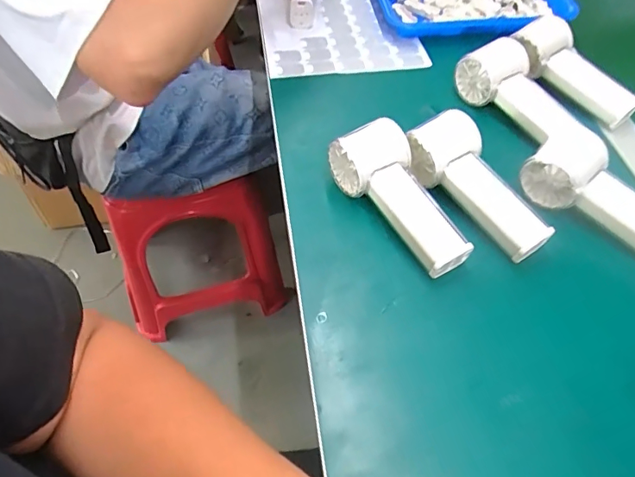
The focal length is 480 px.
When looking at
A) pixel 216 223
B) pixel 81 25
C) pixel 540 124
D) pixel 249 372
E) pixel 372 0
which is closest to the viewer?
pixel 81 25

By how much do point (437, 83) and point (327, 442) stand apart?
0.411 metres

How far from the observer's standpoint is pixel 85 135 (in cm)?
67.6

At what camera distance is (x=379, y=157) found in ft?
1.393

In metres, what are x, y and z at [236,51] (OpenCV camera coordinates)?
(-0.321, -0.742, 1.913)

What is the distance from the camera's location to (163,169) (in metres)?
0.737

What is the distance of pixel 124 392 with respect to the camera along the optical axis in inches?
11.04

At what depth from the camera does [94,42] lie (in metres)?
0.400

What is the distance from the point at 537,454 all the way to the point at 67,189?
74.1 centimetres

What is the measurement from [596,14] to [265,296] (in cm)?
107.0

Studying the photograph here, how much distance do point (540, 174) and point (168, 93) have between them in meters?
0.498

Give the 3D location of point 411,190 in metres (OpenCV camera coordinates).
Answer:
(0.081, -0.042, 0.419)

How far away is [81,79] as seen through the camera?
0.458m

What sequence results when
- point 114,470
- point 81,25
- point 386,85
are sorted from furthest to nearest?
point 386,85
point 81,25
point 114,470

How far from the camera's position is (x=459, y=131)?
0.435 meters

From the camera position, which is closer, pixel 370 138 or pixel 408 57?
pixel 370 138

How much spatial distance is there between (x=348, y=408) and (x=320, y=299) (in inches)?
3.49

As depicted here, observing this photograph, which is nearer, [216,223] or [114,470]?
[114,470]

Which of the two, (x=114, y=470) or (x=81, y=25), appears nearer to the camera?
(x=114, y=470)

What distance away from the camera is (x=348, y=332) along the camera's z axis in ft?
1.234

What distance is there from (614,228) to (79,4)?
1.590 feet

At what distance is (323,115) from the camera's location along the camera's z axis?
0.551 meters

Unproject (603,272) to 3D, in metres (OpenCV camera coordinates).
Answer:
(0.249, 0.030, 0.419)
